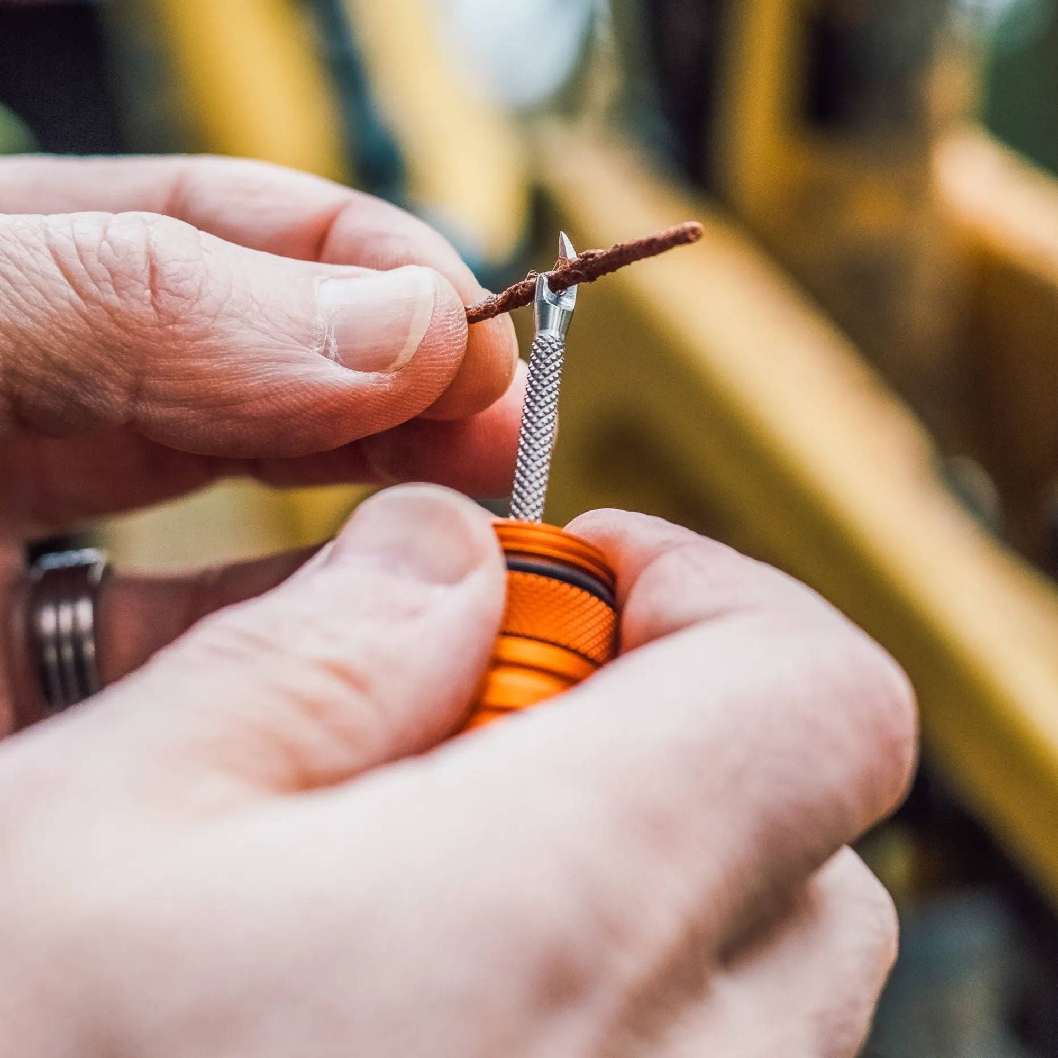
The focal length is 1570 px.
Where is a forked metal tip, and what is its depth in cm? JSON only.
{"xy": [552, 300], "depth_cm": 20.2}
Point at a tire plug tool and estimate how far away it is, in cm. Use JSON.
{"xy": [546, 554], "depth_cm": 18.5}
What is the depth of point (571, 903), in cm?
15.9
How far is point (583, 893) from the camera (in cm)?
16.0
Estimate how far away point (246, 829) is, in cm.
15.5
